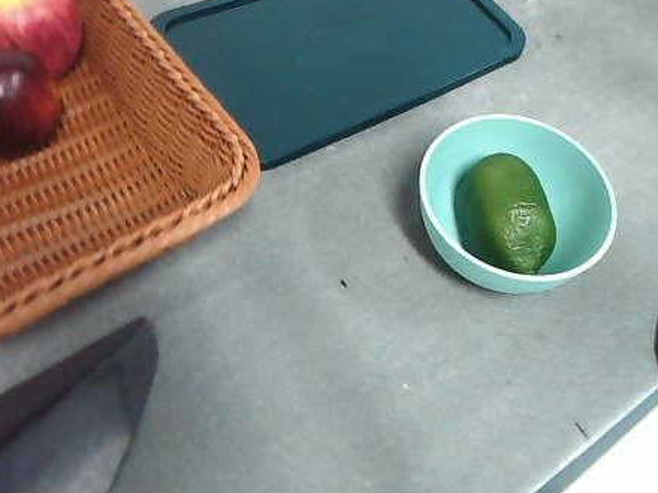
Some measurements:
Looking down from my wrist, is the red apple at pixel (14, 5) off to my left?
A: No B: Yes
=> B
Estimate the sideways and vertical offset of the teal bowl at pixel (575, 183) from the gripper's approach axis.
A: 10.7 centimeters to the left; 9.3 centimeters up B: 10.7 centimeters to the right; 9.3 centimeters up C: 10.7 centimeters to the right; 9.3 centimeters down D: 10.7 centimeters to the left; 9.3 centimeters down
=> C
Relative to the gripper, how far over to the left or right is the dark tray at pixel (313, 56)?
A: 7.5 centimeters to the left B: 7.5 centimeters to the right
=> A
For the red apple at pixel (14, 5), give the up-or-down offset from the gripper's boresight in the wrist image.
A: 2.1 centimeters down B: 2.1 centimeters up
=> B
